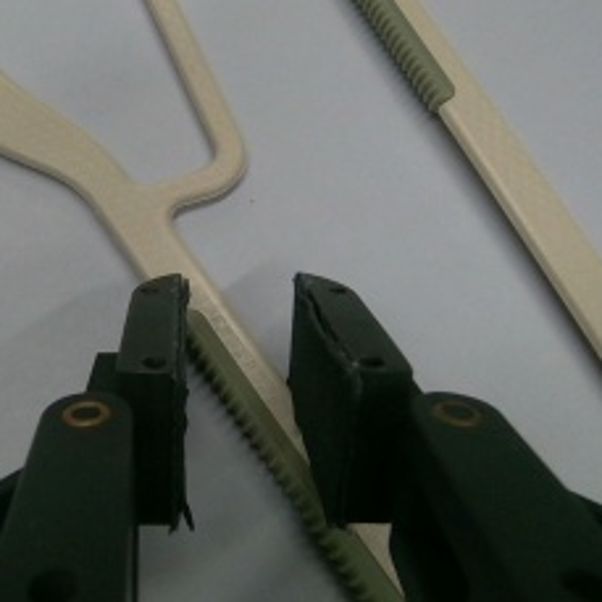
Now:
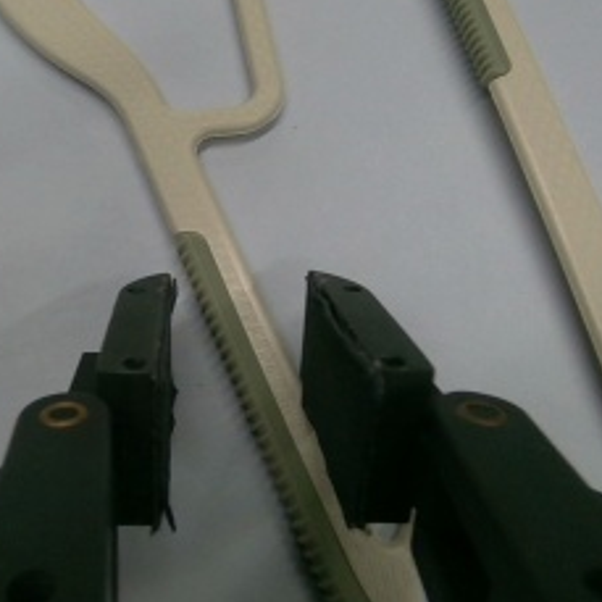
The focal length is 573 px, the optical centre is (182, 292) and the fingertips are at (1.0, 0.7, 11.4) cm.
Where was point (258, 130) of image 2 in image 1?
[228, 189]
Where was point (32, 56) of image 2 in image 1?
out of view
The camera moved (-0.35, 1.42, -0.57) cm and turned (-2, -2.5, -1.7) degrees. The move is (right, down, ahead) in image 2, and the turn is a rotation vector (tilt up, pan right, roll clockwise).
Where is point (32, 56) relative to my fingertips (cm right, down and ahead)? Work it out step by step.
Match in image 1: out of view, so can't triangulate
Estimated depth ≈ 13.3 cm
Right of the camera = (x - centre x) · depth / focal length = (32 - 182) · 13.3 / 573 = -3.5 cm
Down from the camera = (y - centre y) · depth / focal length = (56 - 292) · 13.3 / 573 = -5.5 cm
From the fingertips = (right, down, depth) - fingertips = (-3.5, -5.5, 13.3) - (1.0, 0.7, 11.4) = (-4.5, -6.2, 1.9) cm
Between the fingers? no
